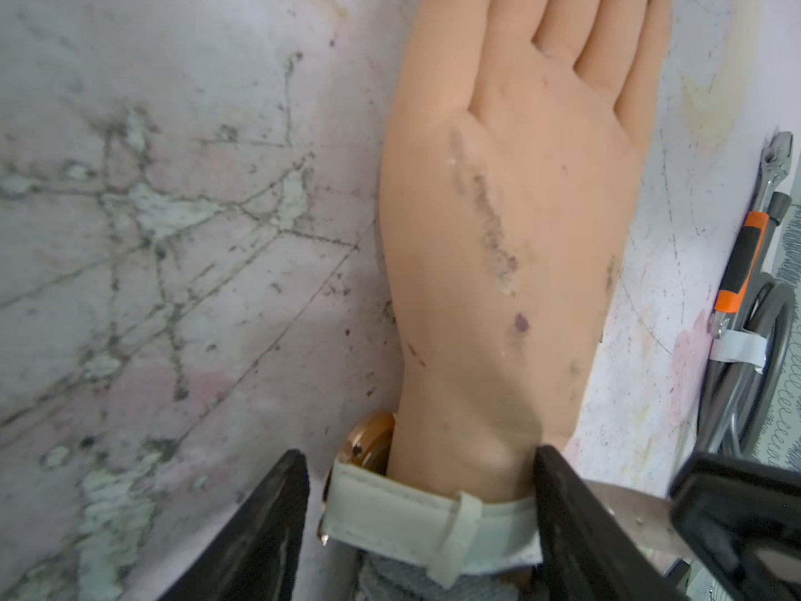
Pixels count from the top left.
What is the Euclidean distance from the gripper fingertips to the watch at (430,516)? 1.4cm
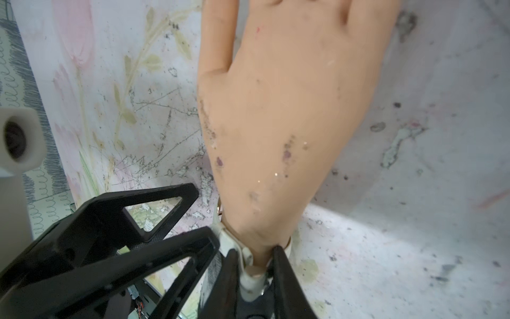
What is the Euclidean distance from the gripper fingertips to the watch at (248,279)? 1.0cm
